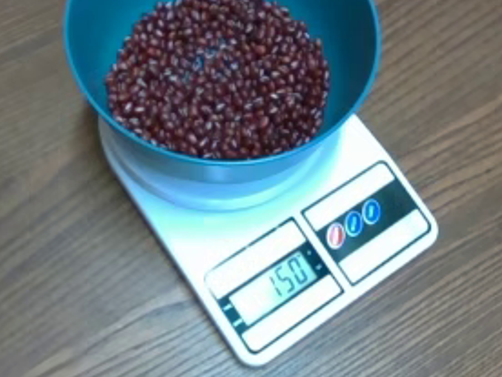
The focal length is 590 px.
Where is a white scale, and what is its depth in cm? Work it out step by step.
Pixel: (288, 243)
Edge pixels: (170, 250), (361, 123)
Span in pixels = √((361 - 170)² + (250 - 123)²) = 229 px
True span ≈ 14.9 cm
Distance = focal length × true span / span in pixels = 590 × 14.9 / 229 = 38.4 cm
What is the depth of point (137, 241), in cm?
36.9
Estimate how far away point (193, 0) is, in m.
0.37
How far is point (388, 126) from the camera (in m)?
0.42
